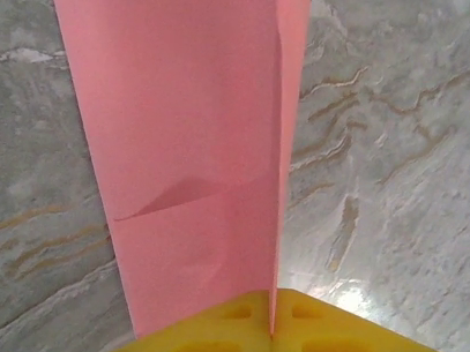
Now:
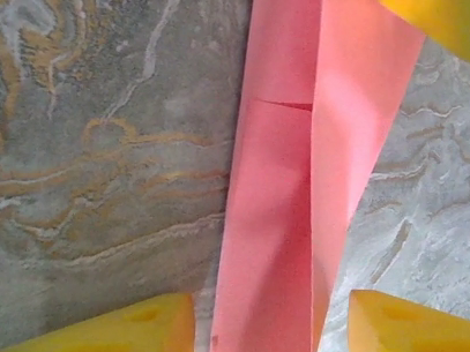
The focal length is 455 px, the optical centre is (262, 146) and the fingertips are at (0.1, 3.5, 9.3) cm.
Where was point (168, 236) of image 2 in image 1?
[56, 301]
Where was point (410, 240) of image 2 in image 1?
[364, 215]
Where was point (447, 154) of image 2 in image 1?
[374, 116]
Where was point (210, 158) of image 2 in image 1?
[76, 219]
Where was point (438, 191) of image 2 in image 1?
[379, 155]
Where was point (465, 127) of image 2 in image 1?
[386, 82]
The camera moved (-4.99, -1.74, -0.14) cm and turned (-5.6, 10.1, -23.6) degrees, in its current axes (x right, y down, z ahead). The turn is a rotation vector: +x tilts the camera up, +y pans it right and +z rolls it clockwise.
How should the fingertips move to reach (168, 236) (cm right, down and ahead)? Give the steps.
Match in image 1: (56, 301)
Lens distortion: small
With the camera's turn undone = (56, 301) rotated by (5.6, -10.1, 23.6) degrees = (-85, 148)
Parallax in x = -85 - 168 = -253 px
Pixels from centre = -85 - 262 = -347 px
Depth = (focal length * move right - pixels from centre * move ahead) / parallax = (455 * (-4.99) - (-347) * (-0.14)) / (-253) = (-2270.45 - 48.58) / (-253) = -2319.03 / (-253) = 9.2 cm
Right of the camera = (x - centre x) * depth / focal length = (168 - 262) * 9.2 / 455 = -1.9 cm
Down from the camera = (y - centre y) * depth / focal length = (236 - 146) * 9.2 / 455 = 1.8 cm
Offset = (right, down, depth) - fingertips = (-1.9, 1.8, 9.2) - (0.1, 3.5, 9.3) = (-2.0, -1.7, -0.1) cm
Between the fingers? maybe
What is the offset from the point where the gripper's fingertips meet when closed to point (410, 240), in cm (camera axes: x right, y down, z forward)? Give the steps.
Match in image 1: (364, 215)
Lens distortion: small
With the camera's turn undone = (364, 215) rotated by (5.6, -10.1, 23.6) degrees = (258, 188)
Parallax in x = 258 - 410 = -152 px
Pixels from centre = 258 - 262 = -4 px
Depth = (focal length * move right - pixels from centre * move ahead) / parallax = (455 * (-4.99) - (-4) * (-0.14)) / (-152) = (-2270.45 - 0.56) / (-152) = -2271.01 / (-152) = 14.9 cm
Right of the camera = (x - centre x) * depth / focal length = (410 - 262) * 14.9 / 455 = 4.8 cm
Down from the camera = (y - centre y) * depth / focal length = (240 - 146) * 14.9 / 455 = 3.1 cm
Offset = (right, down, depth) - fingertips = (4.8, 3.1, 14.9) - (0.1, 3.5, 9.3) = (4.7, -0.4, 5.6) cm
Between the fingers? no
